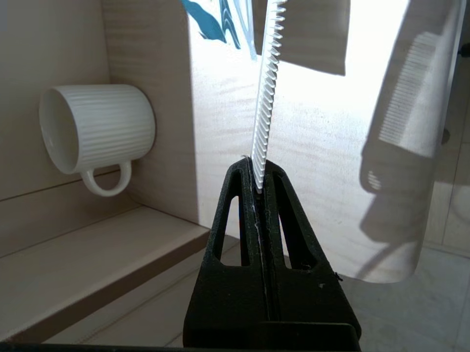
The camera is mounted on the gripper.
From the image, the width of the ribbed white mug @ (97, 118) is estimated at 12.1 cm.
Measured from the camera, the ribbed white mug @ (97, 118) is 31.9 cm away.
